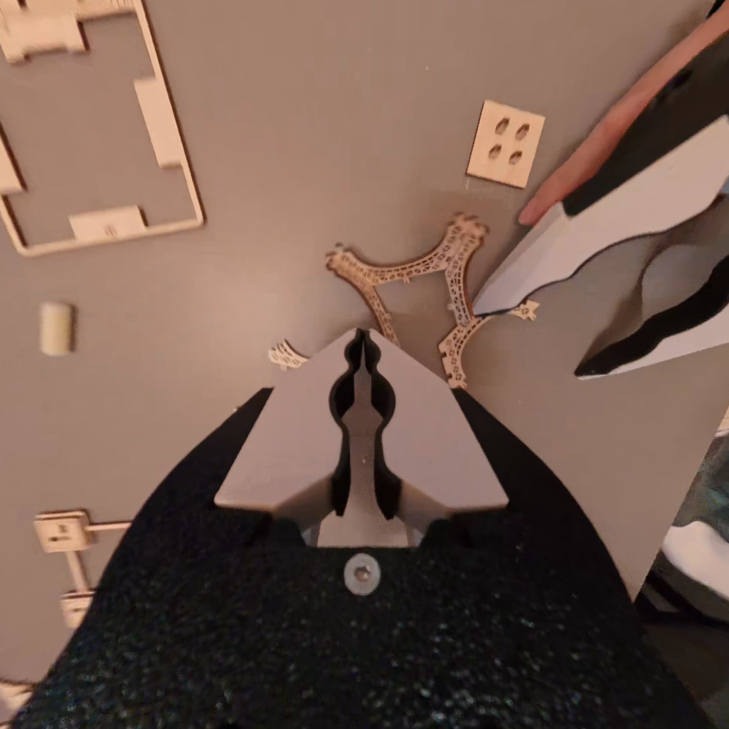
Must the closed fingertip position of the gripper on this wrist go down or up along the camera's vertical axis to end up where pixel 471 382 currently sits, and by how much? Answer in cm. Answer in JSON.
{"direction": "down", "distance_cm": 2.5}

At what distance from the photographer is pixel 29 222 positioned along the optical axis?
147 millimetres

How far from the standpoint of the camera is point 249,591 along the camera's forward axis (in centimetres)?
4.8

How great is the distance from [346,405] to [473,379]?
0.345ft

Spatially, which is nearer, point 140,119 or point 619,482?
point 140,119

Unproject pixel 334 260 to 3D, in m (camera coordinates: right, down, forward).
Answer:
(-0.016, -0.055, 0.161)

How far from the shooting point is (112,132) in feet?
0.463

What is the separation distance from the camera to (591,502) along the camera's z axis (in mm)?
210

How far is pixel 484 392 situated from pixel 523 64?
16.5 centimetres

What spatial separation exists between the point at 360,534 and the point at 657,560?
1.196 ft

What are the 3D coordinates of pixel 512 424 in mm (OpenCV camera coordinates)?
(93, 38, 192)

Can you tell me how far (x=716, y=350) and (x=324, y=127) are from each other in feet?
0.860

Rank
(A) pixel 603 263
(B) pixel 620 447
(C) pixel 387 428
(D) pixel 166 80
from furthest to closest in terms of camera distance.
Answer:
(B) pixel 620 447 > (A) pixel 603 263 > (D) pixel 166 80 > (C) pixel 387 428

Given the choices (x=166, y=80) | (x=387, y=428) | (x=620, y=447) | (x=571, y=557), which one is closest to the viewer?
(x=571, y=557)

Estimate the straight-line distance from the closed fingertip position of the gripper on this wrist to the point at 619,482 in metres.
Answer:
0.204

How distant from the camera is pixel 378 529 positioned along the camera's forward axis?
0.665 feet

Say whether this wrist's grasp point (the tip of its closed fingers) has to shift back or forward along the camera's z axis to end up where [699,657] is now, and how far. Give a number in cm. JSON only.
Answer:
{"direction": "forward", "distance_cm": 14.7}

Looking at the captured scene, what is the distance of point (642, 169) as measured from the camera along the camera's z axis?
0.314 feet

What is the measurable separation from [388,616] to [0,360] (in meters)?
0.231

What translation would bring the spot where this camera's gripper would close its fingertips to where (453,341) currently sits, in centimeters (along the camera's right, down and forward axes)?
(5.1, 0.1, 2.3)

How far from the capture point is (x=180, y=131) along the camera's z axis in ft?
0.469

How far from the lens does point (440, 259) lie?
165 mm

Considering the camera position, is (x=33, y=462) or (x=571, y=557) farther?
(x=33, y=462)

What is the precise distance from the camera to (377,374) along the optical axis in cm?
10.4

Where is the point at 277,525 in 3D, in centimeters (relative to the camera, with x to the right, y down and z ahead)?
(-1.7, 3.1, 6.0)

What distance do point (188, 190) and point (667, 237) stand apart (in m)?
0.256

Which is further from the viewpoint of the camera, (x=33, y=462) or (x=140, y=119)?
(x=33, y=462)
